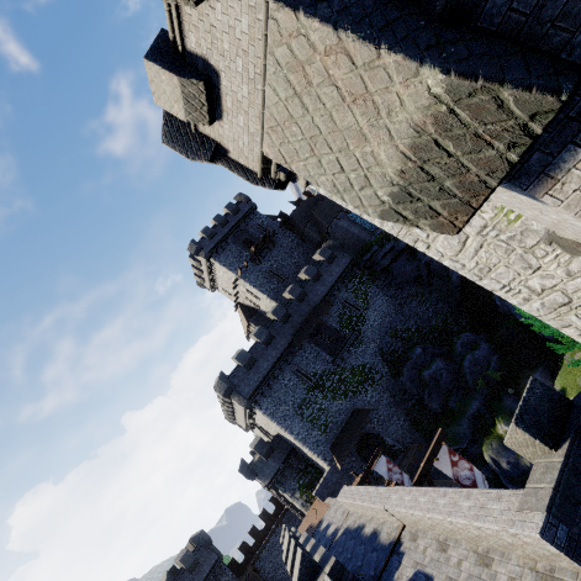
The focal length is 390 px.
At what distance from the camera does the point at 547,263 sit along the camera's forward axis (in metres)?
8.30

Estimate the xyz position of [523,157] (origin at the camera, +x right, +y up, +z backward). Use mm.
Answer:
(1588, 927, -2828)

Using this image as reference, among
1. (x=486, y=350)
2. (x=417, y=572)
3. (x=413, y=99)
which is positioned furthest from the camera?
(x=486, y=350)

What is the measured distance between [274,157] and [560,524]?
931 cm

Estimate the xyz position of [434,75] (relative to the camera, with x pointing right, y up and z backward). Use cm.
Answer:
(78, 118, -218)

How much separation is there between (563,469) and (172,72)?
1223 centimetres

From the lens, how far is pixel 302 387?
129 feet

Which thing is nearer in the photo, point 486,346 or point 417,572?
point 417,572

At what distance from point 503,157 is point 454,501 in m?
12.3

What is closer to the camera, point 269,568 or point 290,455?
point 290,455

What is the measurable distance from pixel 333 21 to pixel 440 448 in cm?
1941

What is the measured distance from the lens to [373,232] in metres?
47.6

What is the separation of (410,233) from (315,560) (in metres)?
16.0

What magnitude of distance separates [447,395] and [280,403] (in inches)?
584

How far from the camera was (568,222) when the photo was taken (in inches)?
145

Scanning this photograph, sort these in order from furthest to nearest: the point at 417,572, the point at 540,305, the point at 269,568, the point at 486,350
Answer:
1. the point at 269,568
2. the point at 486,350
3. the point at 417,572
4. the point at 540,305

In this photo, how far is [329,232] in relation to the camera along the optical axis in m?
48.8

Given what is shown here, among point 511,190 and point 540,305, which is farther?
point 540,305

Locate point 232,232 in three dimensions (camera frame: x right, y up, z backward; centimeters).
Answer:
(-799, 795, -5245)

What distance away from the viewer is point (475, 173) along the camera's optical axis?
2.72 metres

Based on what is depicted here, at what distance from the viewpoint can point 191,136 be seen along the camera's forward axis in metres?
11.1

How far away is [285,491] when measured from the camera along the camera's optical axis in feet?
135

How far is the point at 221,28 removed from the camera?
7805 mm
